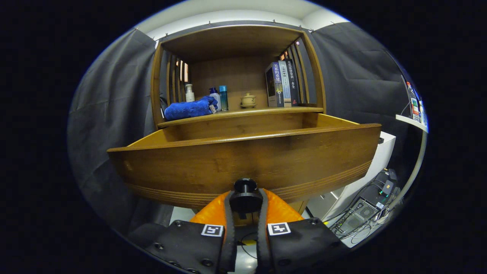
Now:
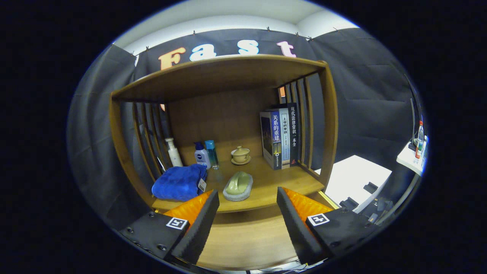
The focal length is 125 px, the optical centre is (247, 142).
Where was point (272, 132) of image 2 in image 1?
[274, 76]
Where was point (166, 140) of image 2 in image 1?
[186, 85]
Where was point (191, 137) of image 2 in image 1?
[207, 89]
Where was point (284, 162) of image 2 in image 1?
[285, 100]
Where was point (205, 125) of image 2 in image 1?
[220, 79]
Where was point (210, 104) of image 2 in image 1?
[225, 64]
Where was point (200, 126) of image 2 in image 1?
[215, 80]
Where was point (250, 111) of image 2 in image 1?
[257, 70]
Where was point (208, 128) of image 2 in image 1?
[222, 82]
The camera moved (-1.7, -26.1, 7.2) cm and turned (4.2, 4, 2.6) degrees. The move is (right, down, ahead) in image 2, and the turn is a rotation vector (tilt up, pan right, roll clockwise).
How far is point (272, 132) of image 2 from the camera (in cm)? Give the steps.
In image 1: (274, 76)
Lens distortion: too large to triangulate
Estimated depth: about 42.0 cm
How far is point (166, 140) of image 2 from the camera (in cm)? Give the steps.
In image 1: (186, 85)
Lens distortion: too large to triangulate
Estimated depth: about 43.8 cm
